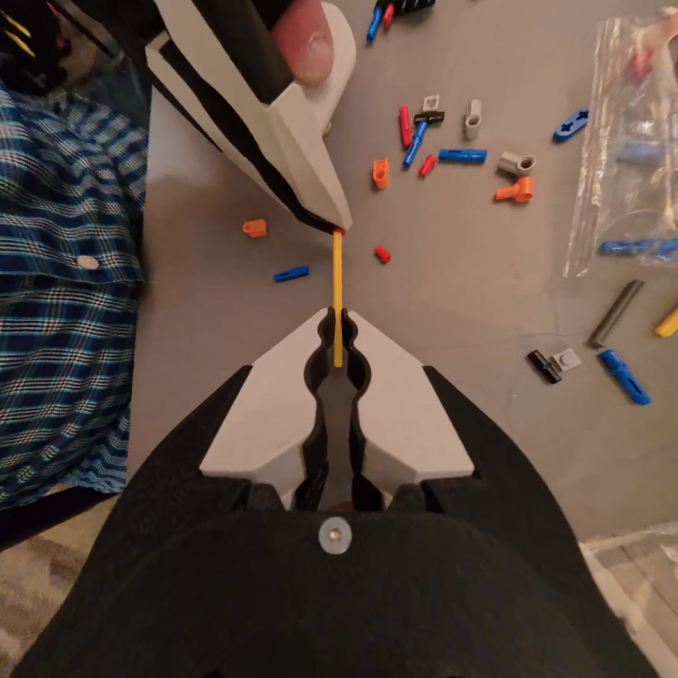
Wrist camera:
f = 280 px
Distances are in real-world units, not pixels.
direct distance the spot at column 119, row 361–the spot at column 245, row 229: 144 mm
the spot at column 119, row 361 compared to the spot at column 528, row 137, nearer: the spot at column 528, row 137
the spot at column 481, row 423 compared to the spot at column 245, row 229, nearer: the spot at column 481, row 423
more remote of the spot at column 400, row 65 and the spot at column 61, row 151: the spot at column 61, row 151
